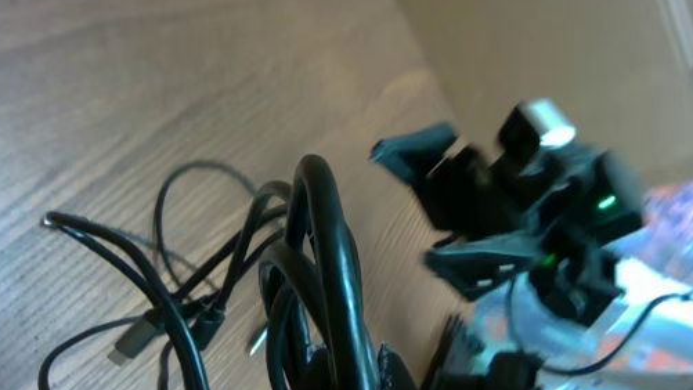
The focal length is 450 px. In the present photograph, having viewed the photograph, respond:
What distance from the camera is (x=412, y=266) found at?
711mm

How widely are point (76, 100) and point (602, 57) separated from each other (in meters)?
0.839

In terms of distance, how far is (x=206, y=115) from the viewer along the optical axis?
49.5cm

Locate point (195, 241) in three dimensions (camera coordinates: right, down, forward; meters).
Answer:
(-0.146, 0.045, 0.441)

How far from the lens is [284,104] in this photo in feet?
1.946

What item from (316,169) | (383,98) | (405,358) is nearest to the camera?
(316,169)

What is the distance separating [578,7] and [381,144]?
2.189 ft

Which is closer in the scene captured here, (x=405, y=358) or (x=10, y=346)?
(x=10, y=346)

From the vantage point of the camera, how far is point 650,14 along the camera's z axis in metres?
0.753

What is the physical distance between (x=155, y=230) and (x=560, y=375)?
1.581 feet

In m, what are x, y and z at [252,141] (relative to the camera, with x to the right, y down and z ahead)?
(-0.109, -0.062, 0.532)

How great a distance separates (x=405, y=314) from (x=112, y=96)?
47.1 cm

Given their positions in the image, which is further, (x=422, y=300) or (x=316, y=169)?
(x=422, y=300)

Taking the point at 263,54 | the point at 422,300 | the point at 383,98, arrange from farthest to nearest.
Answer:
the point at 383,98, the point at 422,300, the point at 263,54

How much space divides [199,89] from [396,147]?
257 mm

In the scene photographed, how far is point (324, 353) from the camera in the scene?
0.088 m

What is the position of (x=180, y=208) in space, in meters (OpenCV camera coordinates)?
(-0.159, 0.013, 0.438)

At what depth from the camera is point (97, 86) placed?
41.2cm

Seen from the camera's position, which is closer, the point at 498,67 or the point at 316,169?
the point at 316,169

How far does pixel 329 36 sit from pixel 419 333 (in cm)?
48.1

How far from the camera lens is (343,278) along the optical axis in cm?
8.3

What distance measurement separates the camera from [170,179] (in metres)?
0.440

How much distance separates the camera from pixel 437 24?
92.8 cm
